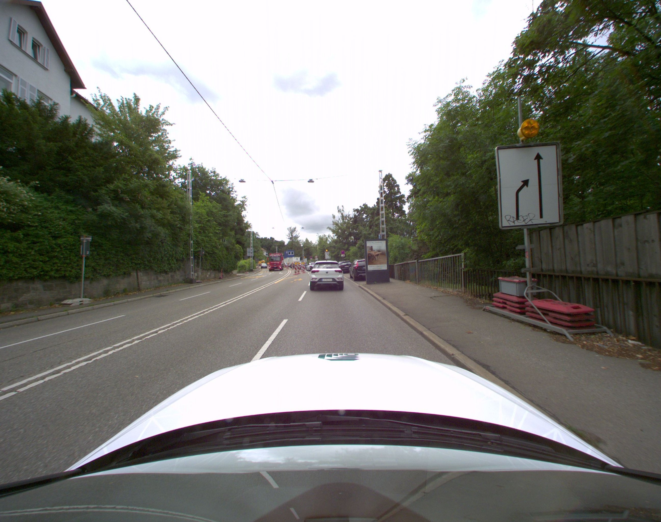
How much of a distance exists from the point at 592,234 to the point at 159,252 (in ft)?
66.4

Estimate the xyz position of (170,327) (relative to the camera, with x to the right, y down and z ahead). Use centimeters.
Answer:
(-397, 162, 597)

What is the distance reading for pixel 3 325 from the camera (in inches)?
292

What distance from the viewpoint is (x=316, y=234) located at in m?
68.7

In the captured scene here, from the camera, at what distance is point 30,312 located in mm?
9080

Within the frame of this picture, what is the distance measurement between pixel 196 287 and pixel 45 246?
30.9 ft

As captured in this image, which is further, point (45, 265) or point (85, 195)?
point (85, 195)

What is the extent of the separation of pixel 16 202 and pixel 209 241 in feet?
51.2

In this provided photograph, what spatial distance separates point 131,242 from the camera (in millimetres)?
13913

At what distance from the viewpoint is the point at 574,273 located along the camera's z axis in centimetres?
461

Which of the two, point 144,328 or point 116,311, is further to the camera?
point 116,311

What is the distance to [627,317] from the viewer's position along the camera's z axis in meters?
3.79

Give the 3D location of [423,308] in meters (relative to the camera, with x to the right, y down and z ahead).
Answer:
(2.44, 1.34, 6.85)

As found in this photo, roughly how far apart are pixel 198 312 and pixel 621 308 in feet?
31.8

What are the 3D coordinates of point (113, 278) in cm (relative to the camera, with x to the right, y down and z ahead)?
(-1151, 97, 1283)

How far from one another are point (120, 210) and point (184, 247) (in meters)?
7.41

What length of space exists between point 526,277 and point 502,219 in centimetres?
162

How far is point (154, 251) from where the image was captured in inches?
627

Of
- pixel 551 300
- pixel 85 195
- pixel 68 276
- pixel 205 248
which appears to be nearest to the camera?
pixel 551 300

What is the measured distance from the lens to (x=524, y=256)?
224 inches

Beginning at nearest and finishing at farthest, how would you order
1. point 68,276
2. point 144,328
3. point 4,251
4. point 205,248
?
point 144,328
point 4,251
point 68,276
point 205,248

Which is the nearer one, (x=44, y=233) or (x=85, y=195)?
(x=44, y=233)

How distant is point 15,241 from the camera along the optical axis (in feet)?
29.5
